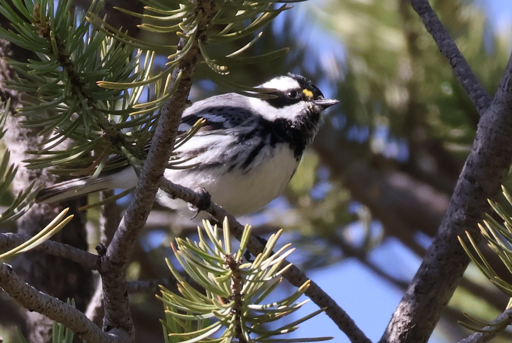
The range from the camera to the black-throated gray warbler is 0.353 meters.
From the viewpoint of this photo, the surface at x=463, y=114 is 0.366 meters away.
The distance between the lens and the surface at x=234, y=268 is 0.227 meters.
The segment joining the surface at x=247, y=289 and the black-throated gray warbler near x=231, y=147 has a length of 0.128 meters.
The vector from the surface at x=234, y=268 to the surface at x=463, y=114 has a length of 0.168 meters.
